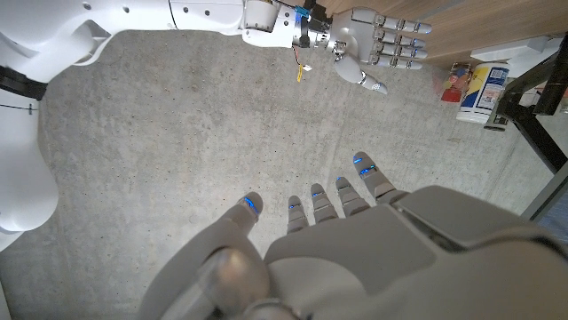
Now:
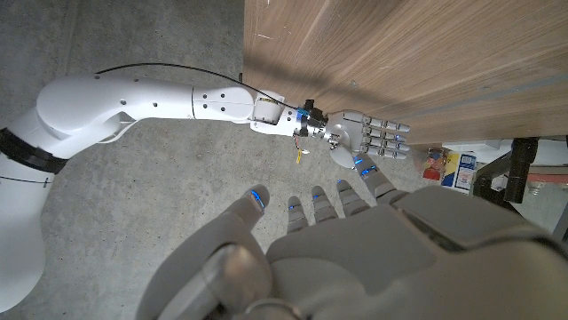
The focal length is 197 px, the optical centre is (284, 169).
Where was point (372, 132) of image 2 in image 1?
[385, 37]
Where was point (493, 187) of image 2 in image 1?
[521, 103]
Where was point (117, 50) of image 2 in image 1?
out of view
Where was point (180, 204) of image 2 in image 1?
[184, 140]
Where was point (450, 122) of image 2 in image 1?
[488, 14]
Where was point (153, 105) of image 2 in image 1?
[125, 10]
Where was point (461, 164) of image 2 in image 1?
[489, 80]
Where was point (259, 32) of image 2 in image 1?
out of view
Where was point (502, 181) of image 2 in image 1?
[533, 99]
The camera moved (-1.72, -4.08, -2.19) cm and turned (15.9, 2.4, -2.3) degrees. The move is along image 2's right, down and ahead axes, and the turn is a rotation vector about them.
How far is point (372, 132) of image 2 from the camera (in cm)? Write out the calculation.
Same point in image 1: (385, 37)
Lens distortion: small, but non-square pixels can throw off triangulation
Depth by eye ≈ 49.1 cm
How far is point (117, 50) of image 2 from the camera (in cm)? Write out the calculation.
Same point in image 1: out of view, so can't triangulate
Depth by eye ≈ 73.4 cm
